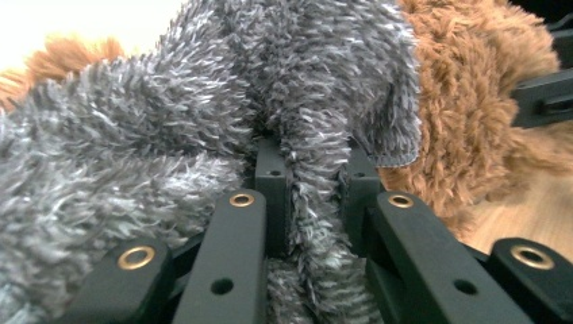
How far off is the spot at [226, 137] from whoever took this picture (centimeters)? 10 centimeters
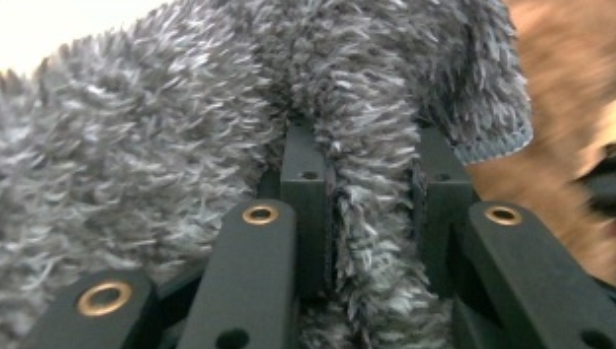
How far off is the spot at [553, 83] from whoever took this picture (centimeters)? 13 centimeters
